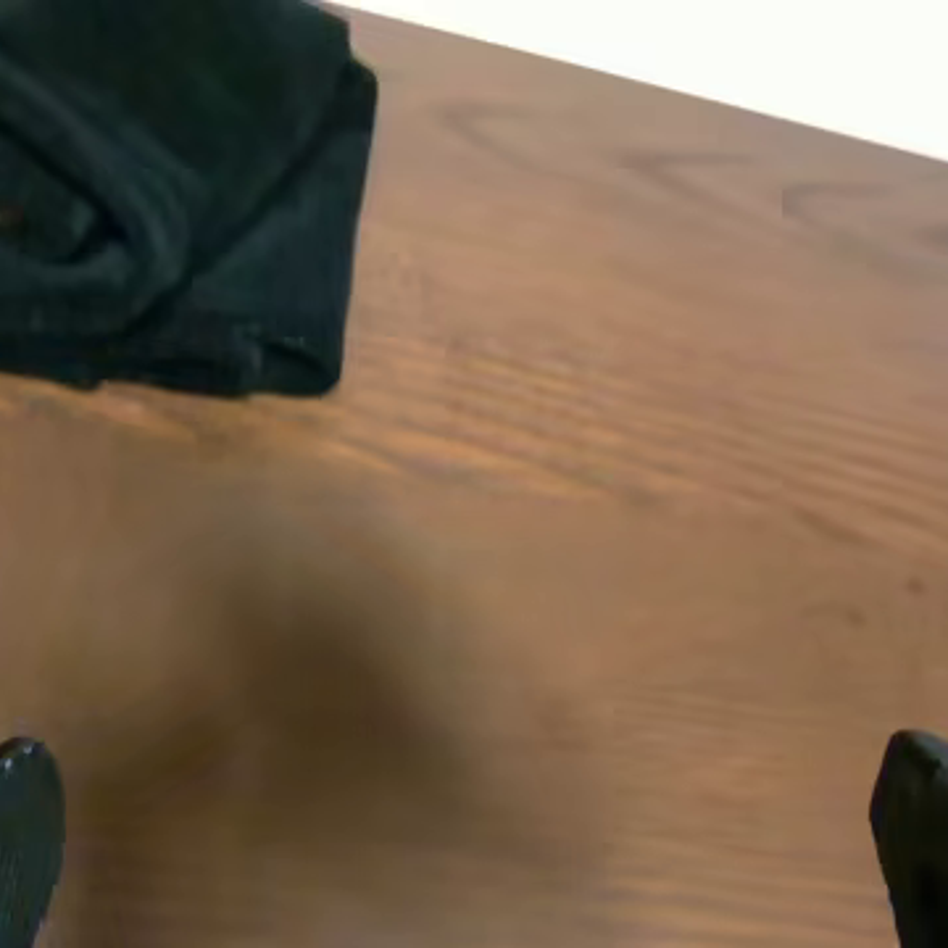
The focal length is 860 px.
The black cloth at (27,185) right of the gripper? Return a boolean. False
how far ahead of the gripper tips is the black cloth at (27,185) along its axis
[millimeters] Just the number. 228
